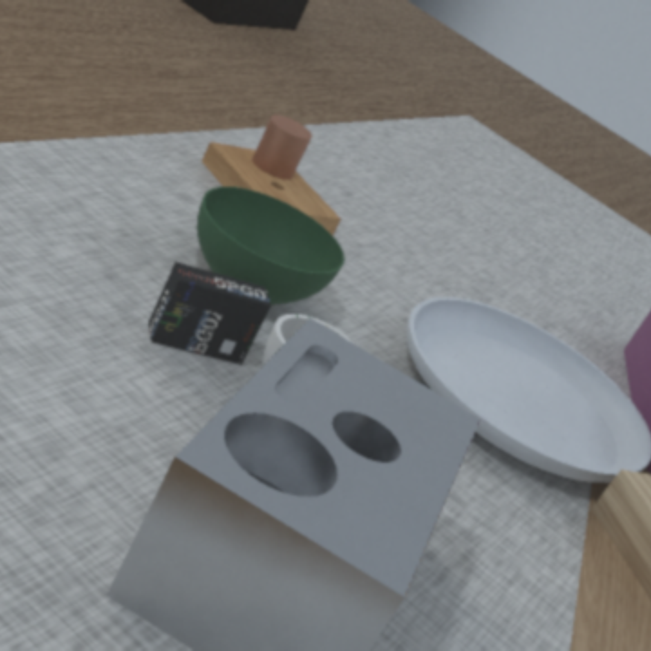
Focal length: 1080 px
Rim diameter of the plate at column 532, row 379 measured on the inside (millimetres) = 177
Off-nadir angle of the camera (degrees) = 64
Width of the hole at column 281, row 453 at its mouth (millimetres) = 48
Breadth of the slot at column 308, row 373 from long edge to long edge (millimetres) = 15
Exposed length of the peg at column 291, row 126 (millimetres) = 36
